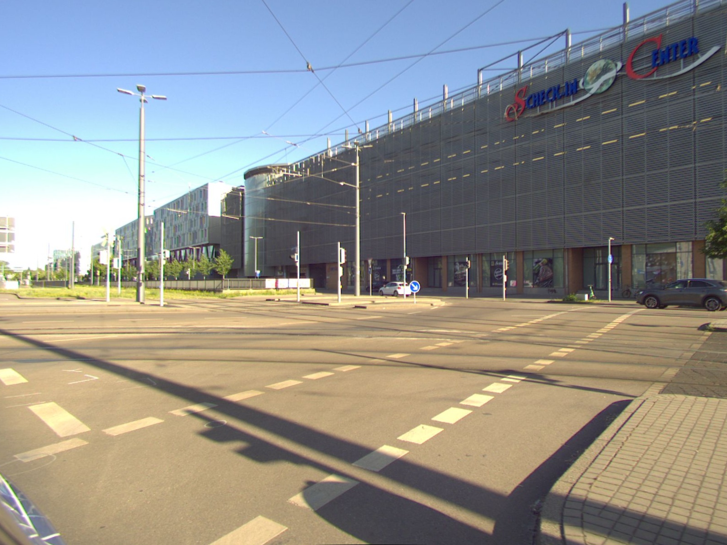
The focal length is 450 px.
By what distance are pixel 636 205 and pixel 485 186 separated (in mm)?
16342

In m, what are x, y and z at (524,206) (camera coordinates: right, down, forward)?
(16.63, -6.60, 46.46)

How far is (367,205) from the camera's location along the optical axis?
67.4m

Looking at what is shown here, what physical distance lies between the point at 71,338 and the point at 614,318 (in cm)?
1726

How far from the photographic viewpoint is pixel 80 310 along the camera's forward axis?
21.3m

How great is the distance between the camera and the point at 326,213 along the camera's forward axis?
7727cm

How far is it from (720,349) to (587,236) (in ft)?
116

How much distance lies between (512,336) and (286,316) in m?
10.0

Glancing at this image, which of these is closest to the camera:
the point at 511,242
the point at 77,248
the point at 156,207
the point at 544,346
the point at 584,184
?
the point at 544,346

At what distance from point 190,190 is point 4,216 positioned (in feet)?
35.3

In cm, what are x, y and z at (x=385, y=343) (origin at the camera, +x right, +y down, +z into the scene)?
(51, 158, 1032)

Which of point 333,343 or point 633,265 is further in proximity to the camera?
point 633,265

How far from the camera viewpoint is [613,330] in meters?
12.8

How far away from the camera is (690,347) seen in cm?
970

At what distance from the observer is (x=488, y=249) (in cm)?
5001

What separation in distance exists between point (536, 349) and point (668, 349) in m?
2.71

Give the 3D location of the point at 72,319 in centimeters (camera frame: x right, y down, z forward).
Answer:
(-1101, 172, 1742)

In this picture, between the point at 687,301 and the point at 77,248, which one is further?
the point at 77,248

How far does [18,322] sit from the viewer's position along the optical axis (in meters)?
16.4

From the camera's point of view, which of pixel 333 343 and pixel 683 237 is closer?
pixel 333 343

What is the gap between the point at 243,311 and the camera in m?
21.8

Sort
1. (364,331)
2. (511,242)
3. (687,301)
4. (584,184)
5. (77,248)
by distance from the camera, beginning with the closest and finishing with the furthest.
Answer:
(364,331), (687,301), (584,184), (511,242), (77,248)

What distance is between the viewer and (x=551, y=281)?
44.8m
